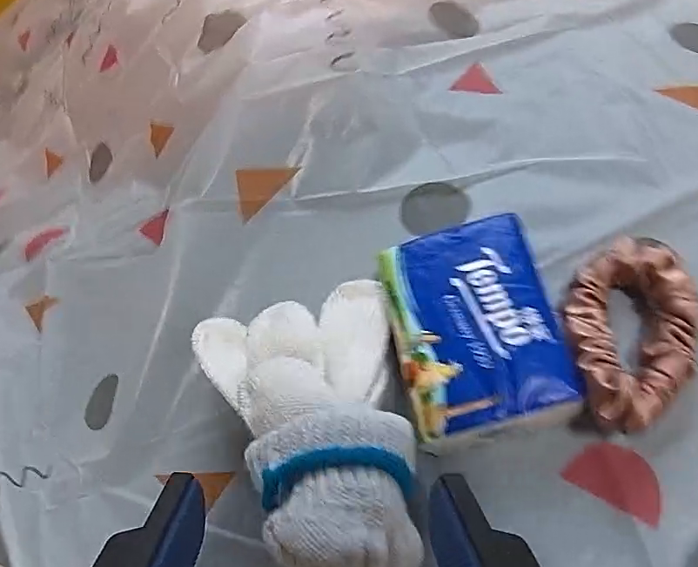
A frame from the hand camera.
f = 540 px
The range offset of the point at column 93, row 93 beyond the point at column 313, row 549 is 23.8 cm.
The range offset of the point at column 251, row 307 beyond the point at column 430, row 393 is 6.5 cm.
The range offset of the point at column 137, row 435 beyond the point at column 675, row 372 is 6.4 cm.
From the viewpoint of this photo, the point at column 442, row 313 is 17.6 cm away.
The 3D distance between the point at column 442, row 313 and the point at column 313, row 549 comes to 8.6 cm.
The distance of the point at column 251, row 307 from the point at column 137, row 435 is about 7.7 cm.
